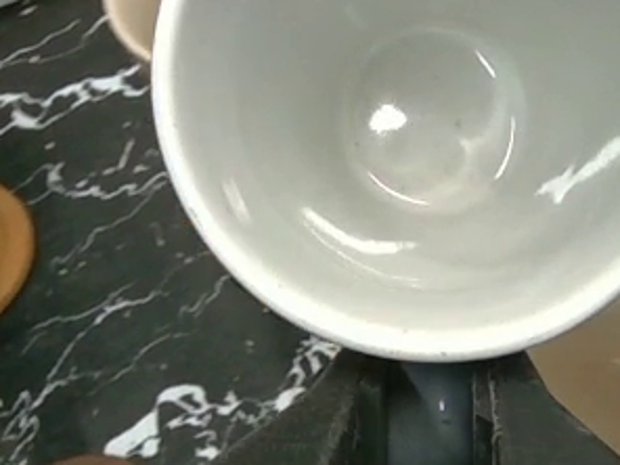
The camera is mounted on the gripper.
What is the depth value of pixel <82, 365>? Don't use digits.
Seventeen inches

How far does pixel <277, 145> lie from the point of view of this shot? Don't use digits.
Five inches

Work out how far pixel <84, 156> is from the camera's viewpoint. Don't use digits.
Nineteen inches

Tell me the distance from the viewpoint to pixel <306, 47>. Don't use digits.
Five inches

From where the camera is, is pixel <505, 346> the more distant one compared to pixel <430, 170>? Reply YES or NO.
NO

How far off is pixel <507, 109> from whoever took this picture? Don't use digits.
Six inches

